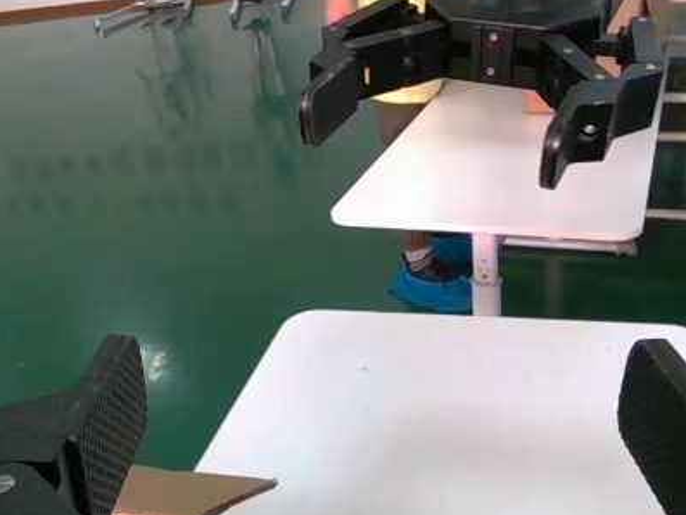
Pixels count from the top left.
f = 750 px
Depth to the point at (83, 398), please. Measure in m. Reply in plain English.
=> The point at (83, 398) sits 0.127 m from the camera.
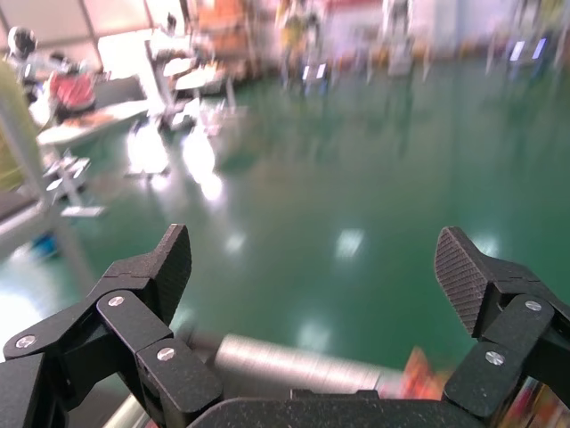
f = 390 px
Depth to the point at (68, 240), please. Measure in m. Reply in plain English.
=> The point at (68, 240) sits 0.813 m from the camera.
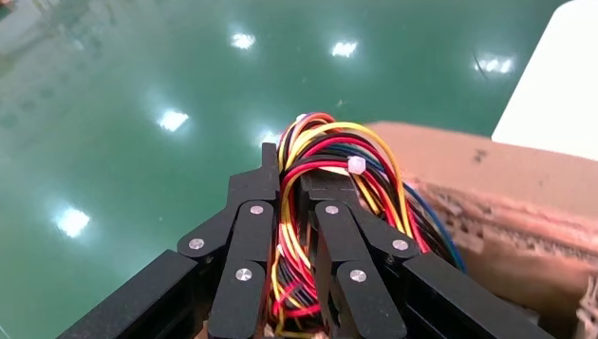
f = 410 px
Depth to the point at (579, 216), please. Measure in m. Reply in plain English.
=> The point at (579, 216) sits 0.193 m from the camera.
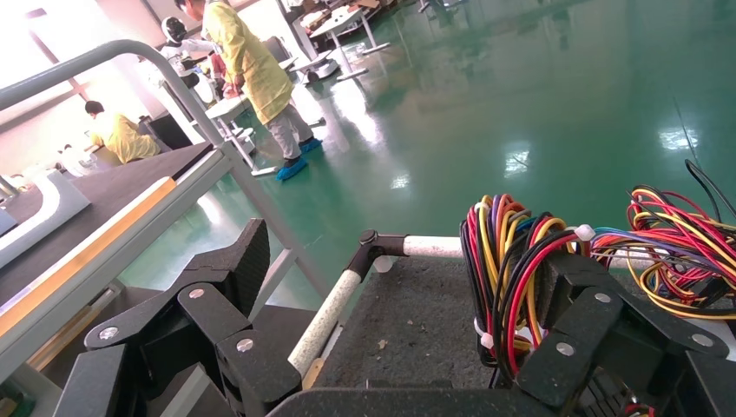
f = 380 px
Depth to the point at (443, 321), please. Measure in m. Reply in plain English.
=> The point at (443, 321) sits 0.490 m from the camera.
